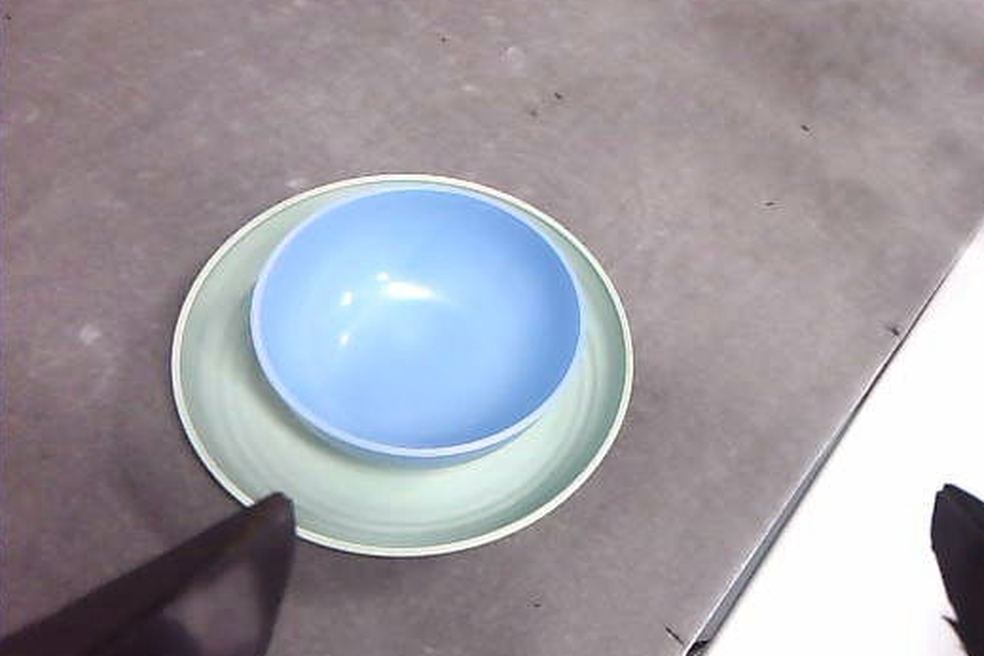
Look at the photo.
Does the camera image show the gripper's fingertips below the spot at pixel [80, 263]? yes
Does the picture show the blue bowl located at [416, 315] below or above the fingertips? above
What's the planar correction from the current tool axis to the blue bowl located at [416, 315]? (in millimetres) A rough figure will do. 99 mm left, then 79 mm down
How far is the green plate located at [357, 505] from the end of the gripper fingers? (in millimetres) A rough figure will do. 265 mm
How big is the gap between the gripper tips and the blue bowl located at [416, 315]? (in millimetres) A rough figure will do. 312 mm
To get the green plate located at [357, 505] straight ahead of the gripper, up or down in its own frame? down
